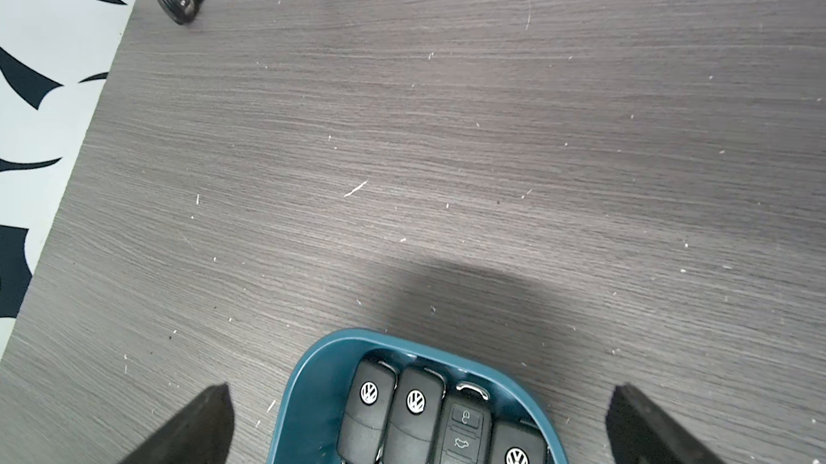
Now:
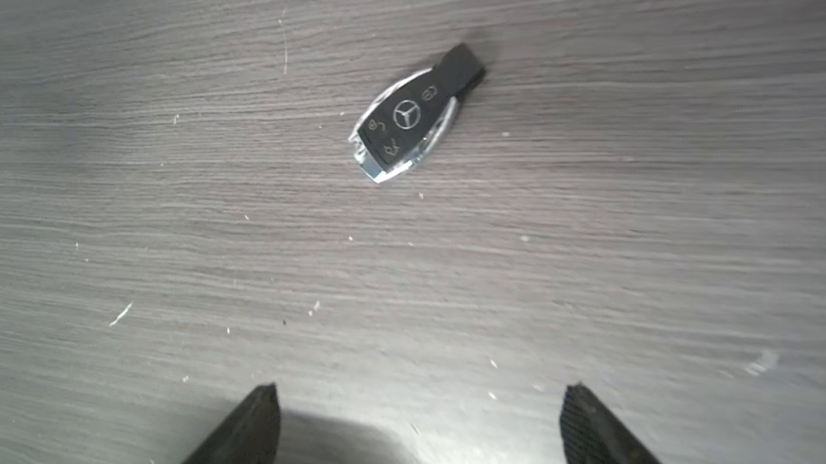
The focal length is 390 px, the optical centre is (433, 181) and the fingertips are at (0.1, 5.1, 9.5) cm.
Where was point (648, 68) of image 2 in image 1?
out of view
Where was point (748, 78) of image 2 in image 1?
out of view
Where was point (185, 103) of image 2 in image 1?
[440, 46]
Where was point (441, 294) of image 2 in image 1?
[642, 189]
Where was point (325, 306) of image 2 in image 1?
[537, 192]
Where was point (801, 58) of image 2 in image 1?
out of view
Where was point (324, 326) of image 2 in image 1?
[533, 207]
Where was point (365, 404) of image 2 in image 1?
[563, 269]
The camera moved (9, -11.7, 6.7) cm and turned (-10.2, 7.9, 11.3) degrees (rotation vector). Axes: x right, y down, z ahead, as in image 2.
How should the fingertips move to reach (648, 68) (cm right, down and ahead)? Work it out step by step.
In image 1: out of view, so can't triangulate
Depth by eye ≈ 17.1 cm
Right of the camera ≈ 9.5 cm
Down from the camera ≈ -4.6 cm
Offset = (right, down, depth) − fingertips = (9.5, -4.6, 17.1) − (0.1, 5.1, 9.5) = (9.4, -9.7, 7.6) cm
Is that point where the fingertips would close? no
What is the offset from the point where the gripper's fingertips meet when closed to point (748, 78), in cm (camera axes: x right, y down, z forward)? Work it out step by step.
In image 1: out of view, so can't triangulate
Depth by eye ≈ 16.0 cm
Right of the camera ≈ 13.0 cm
Down from the camera ≈ -3.9 cm
Offset = (right, down, depth) − fingertips = (13.0, -3.9, 16.0) − (0.1, 5.1, 9.5) = (12.9, -9.0, 6.5) cm
Is that point where the fingertips would close? no
